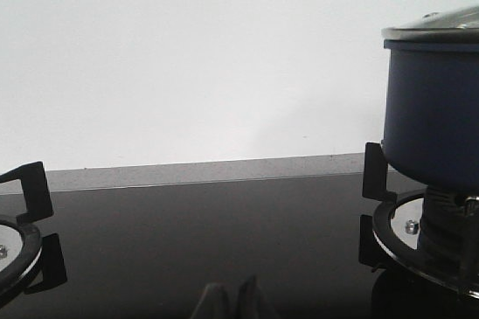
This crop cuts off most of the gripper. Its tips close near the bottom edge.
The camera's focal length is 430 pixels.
Query: Should you shift left or right to be lined up with the pot at (452, 104)?
Result: right
Query: Along the gripper's pointing direction, how far is the fingertip plane from the pot at (452, 104) (inches)?
Result: around 6 inches
